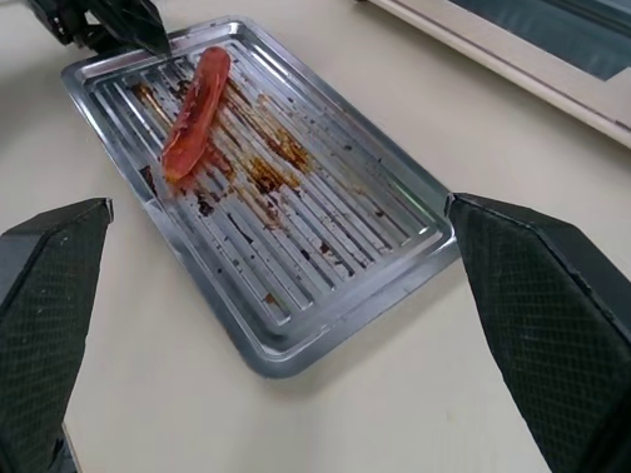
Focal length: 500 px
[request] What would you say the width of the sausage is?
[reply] 2.0 cm
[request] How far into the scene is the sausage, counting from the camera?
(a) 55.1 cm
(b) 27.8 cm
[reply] (b) 27.8 cm
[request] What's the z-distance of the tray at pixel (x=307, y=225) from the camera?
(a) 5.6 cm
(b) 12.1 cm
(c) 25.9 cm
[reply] (c) 25.9 cm
